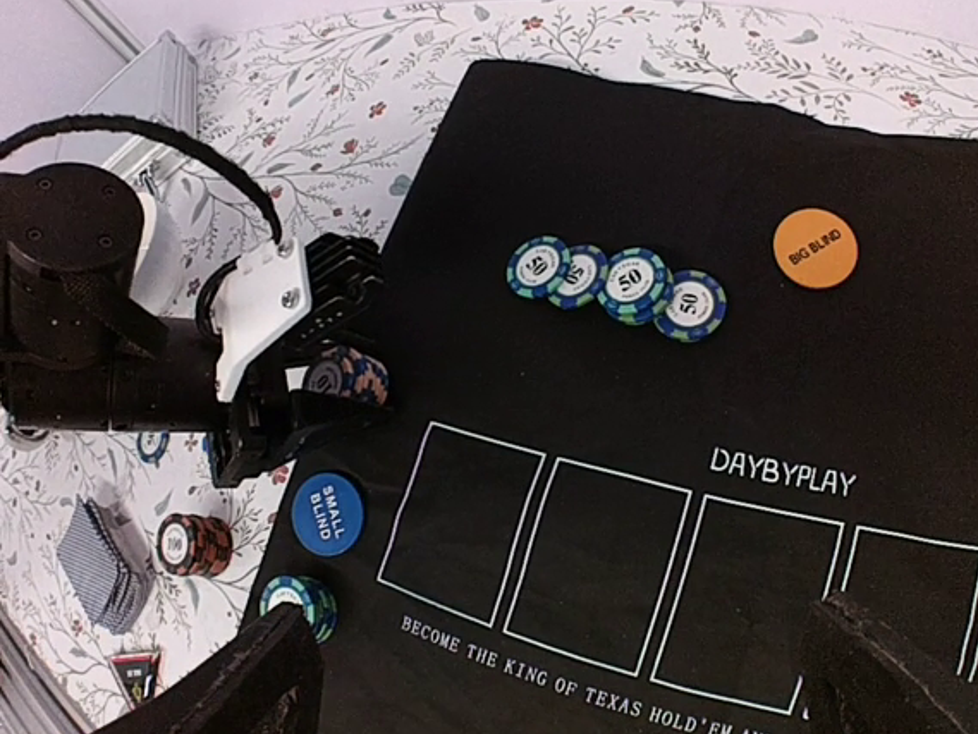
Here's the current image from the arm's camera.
<question>Which direction word would guide someone correctly about where the orange button at (815, 246) is relative to the blue button at (327, 513), right or left?</question>
<answer>right</answer>
<question>To help a person at the camera spot the blue button at (327, 513), should I tell them it's left or right of the orange button at (815, 246)?</question>
<answer>left</answer>
<question>Reading the image from its top edge downward, does the blue button at (327, 513) come after the orange button at (815, 246)?</question>
<answer>yes</answer>
